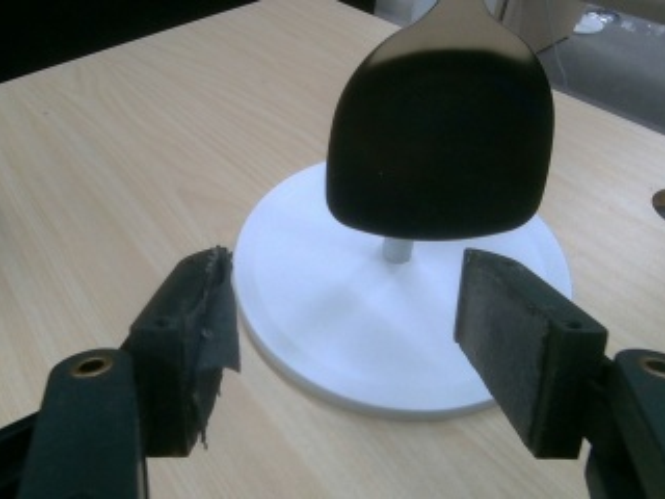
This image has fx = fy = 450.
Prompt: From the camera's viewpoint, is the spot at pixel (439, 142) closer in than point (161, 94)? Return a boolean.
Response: True

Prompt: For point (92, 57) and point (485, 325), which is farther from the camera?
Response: Point (92, 57).

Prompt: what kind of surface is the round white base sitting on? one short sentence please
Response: it's sitting on a light tabletop with a wood grain look.

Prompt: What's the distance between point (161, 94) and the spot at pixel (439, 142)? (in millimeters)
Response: About 366mm.

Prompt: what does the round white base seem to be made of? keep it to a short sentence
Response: it looks like it's made of smooth white plastic.

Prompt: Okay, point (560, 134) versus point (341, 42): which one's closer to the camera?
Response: Point (560, 134).

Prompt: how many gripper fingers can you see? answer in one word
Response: two

